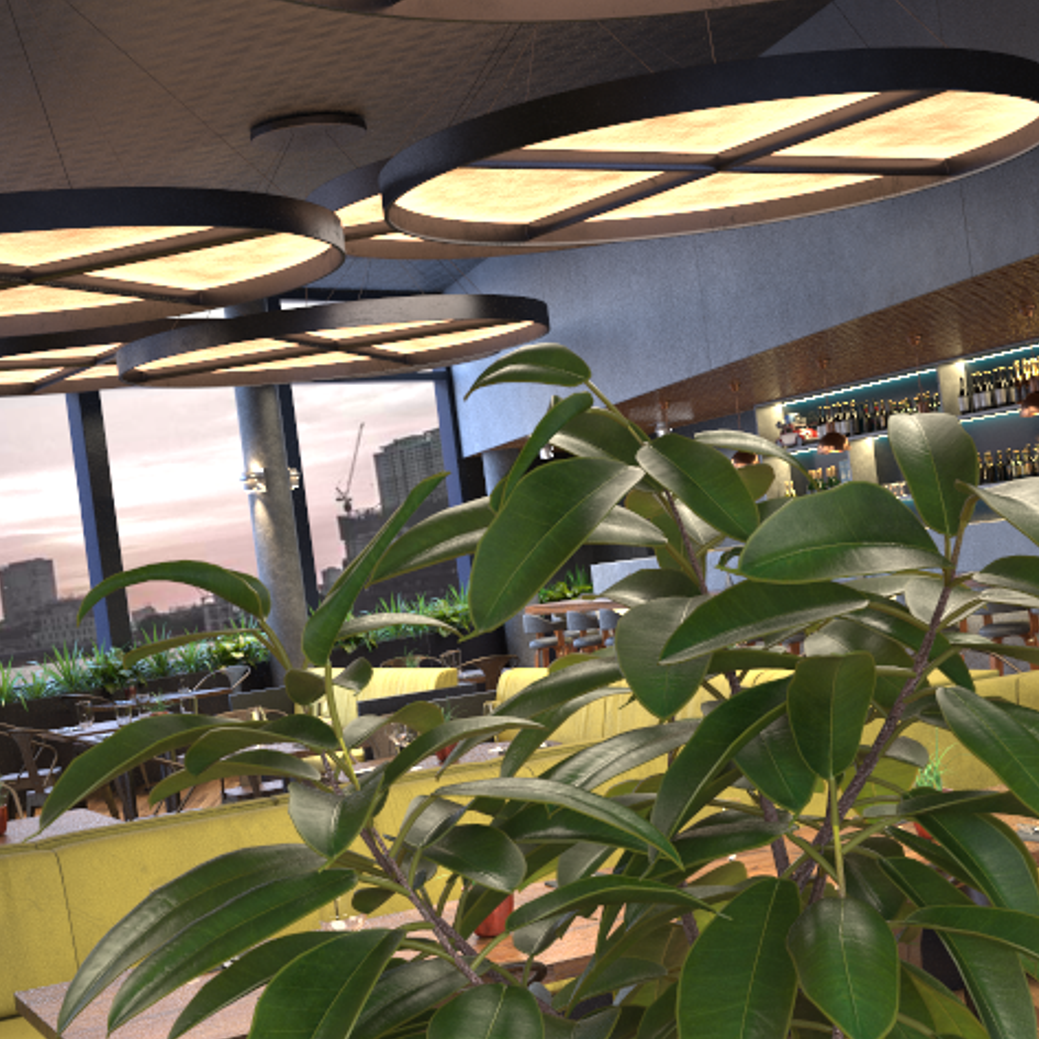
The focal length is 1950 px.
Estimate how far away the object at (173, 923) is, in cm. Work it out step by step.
Edges: (212, 896), (146, 964)
True size ≈ 20.0 cm
Size in pixels = √((212 - 146)² + (964 - 896)²) = 95 px
Depth = focal length × true size / size in pixels = 1950 × 20.0 / 95 = 410.5 cm
